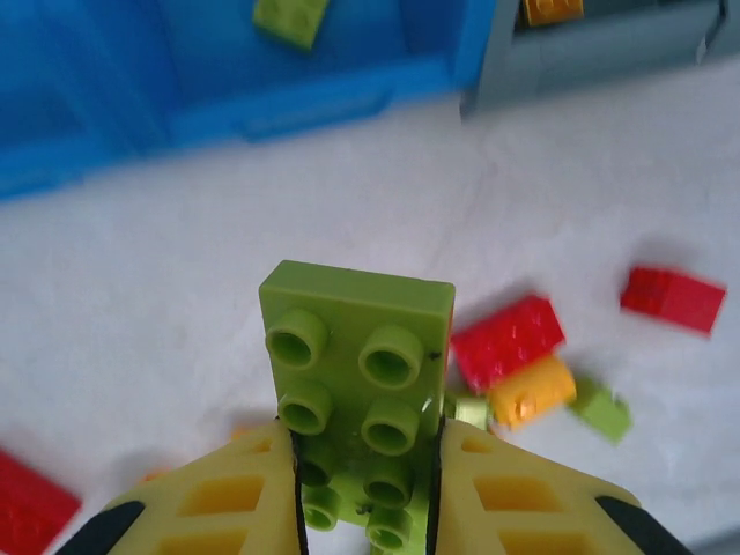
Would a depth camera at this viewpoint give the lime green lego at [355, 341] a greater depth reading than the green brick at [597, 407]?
No.
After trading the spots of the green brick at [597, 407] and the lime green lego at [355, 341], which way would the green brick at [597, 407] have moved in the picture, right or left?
Left.
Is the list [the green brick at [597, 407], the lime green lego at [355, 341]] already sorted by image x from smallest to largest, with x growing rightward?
No.
